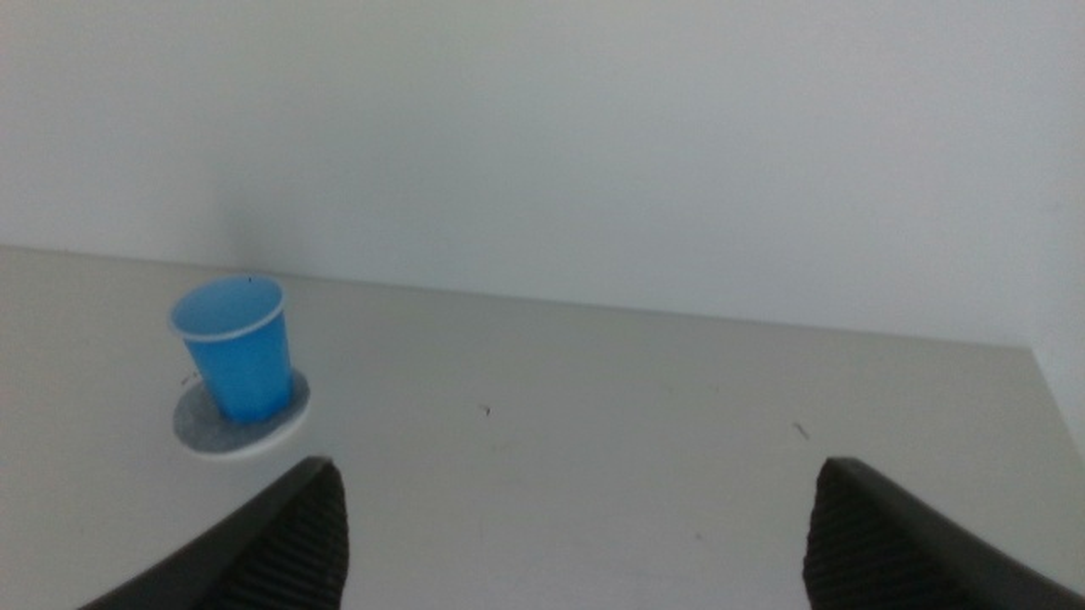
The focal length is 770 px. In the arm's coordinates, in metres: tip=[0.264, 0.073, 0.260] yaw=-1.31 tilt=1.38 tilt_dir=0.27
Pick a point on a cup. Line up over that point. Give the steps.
Cup: at (228, 322)
Spot straight below the gripper: below the image
Gap right in the image ≈ -0.212 m
Gap up in the image ≈ 0.322 m
Image right, in the arm's axes = (cos(yaw), sin(yaw)) = (cos(-1.31), sin(-1.31)) = (0.258, -0.966)
Image up, in the arm's axes = (-sin(yaw), cos(yaw)) = (0.966, 0.258)
Move = gap right · image right + gap up · image up = -0.212 · (0.258, -0.966) + 0.322 · (0.966, 0.258) = (0.256, 0.288) m
Goal = tip + move = (0.264, 0.073) + (0.256, 0.288) = (0.520, 0.361) m
Distance to move = √(0.256² + 0.288²) = 0.385 m
Lined up already (within 0.02 m)? 0.385 ≥ 0.02, so no
